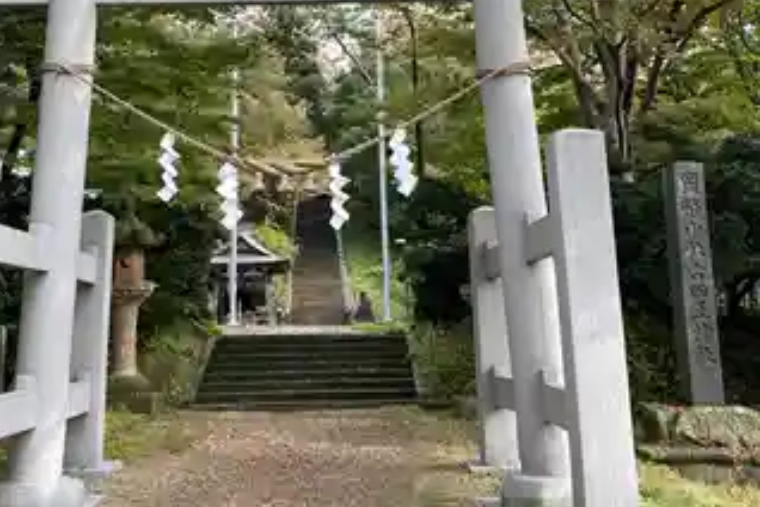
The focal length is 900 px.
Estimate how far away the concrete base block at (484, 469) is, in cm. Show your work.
Opposite edges: (462, 463), (513, 468)
True size ≈ 40.2 cm
Apparent size = √((513 − 462)² + (468 − 463)²) = 51 px
Distance = focal length × true size / apparent size = 900 × 40.2 / 51 = 709.4 cm
